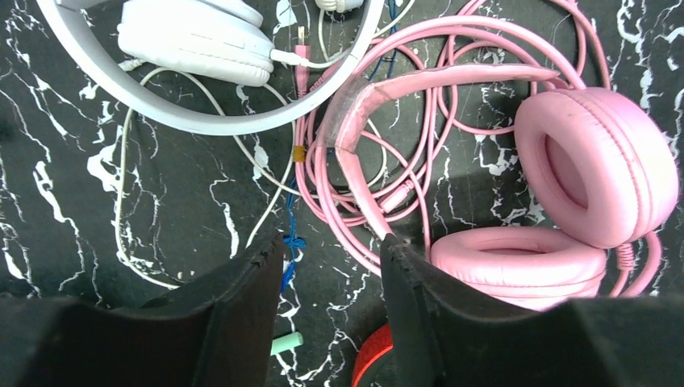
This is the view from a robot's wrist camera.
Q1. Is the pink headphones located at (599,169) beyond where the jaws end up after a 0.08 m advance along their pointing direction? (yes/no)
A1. No.

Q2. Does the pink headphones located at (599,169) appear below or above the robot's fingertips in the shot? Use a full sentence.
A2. In the shot, the pink headphones located at (599,169) is above the robot's fingertips.

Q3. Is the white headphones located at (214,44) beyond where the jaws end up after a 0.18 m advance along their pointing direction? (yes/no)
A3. No.

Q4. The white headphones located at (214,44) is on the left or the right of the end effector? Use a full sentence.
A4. In this image, the white headphones located at (214,44) sits on the gripper's left.

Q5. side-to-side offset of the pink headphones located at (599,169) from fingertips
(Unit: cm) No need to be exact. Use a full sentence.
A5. To line the gripper up with the pink headphones located at (599,169), it needs to move 14 cm right.

